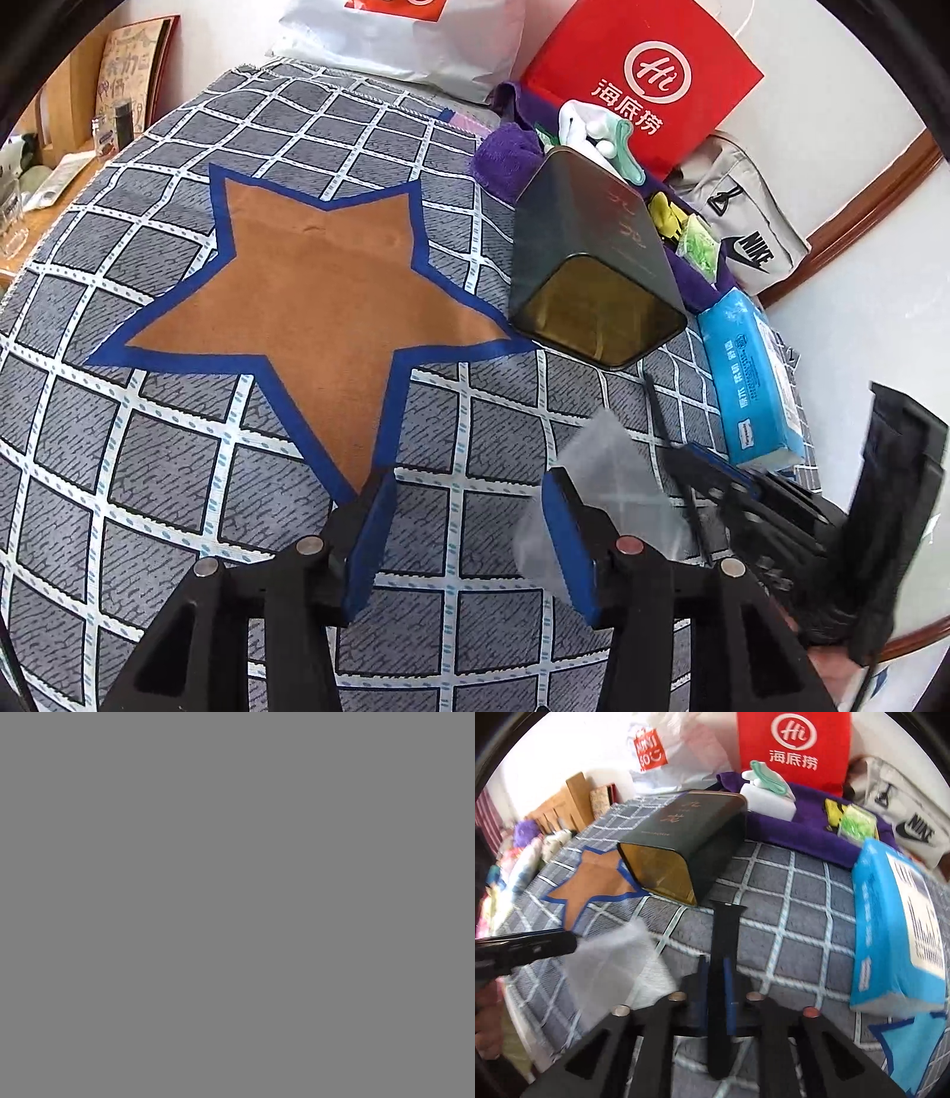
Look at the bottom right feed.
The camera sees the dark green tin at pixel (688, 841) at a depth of 0.119 meters.
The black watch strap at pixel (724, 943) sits 0.138 meters from the camera.
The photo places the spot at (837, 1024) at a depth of 0.093 meters.
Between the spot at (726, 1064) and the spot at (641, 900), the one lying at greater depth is the spot at (641, 900).
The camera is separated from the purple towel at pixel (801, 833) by 0.174 meters.
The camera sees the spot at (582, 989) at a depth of 0.119 meters.
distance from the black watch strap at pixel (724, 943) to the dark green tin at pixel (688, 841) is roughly 0.079 meters
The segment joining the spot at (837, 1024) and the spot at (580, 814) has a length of 1.005 meters.
